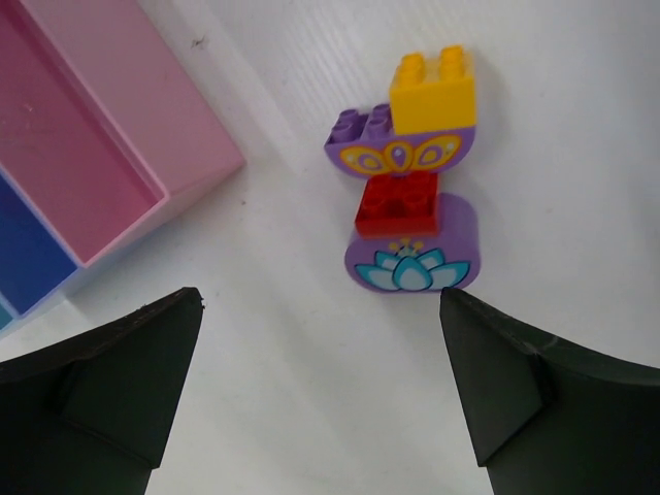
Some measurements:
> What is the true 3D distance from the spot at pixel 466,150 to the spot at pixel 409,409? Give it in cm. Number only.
18.4
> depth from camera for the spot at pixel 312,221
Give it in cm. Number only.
23.2
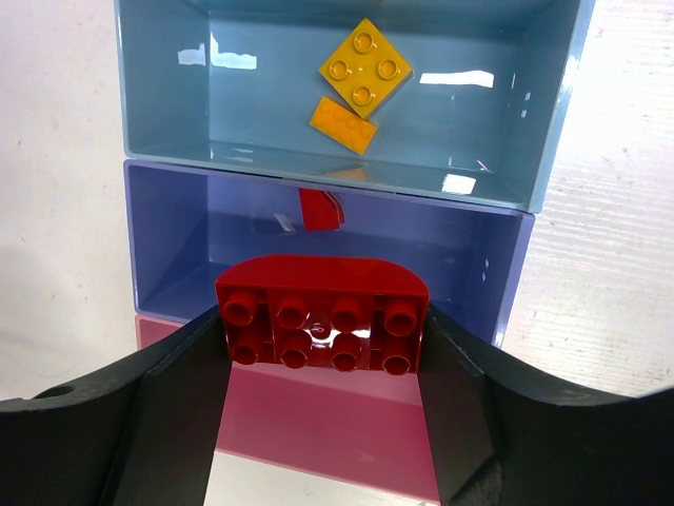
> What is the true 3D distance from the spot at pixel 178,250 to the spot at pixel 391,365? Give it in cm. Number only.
14.4
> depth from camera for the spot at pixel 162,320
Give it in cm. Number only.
19.8
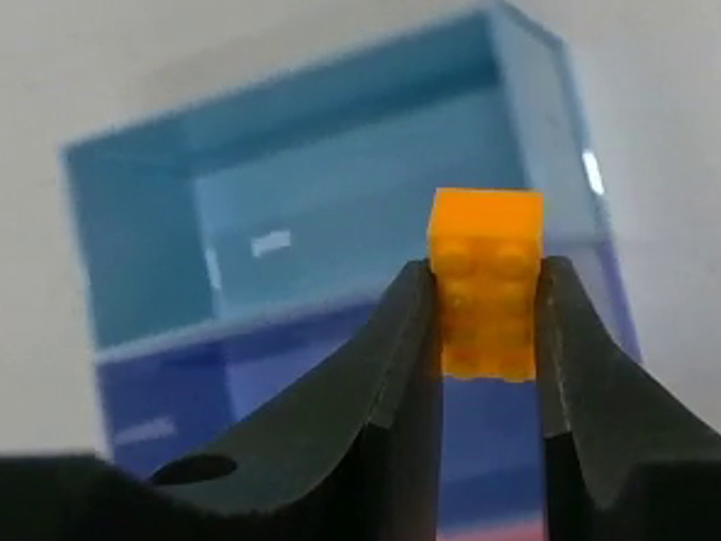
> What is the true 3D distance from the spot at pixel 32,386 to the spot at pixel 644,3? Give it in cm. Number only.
30.6
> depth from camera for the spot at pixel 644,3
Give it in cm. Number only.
31.8
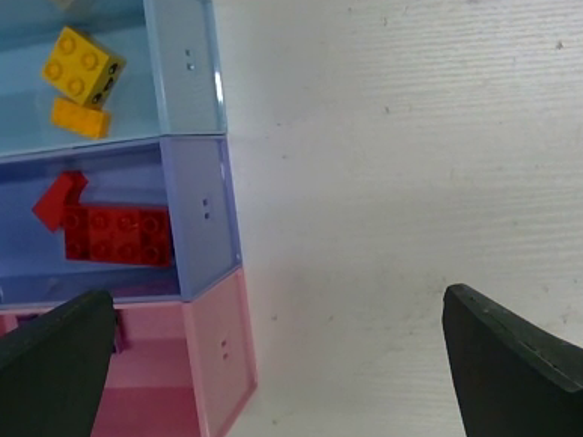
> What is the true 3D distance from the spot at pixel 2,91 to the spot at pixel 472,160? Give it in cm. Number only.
27.3
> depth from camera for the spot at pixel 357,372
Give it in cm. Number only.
33.0
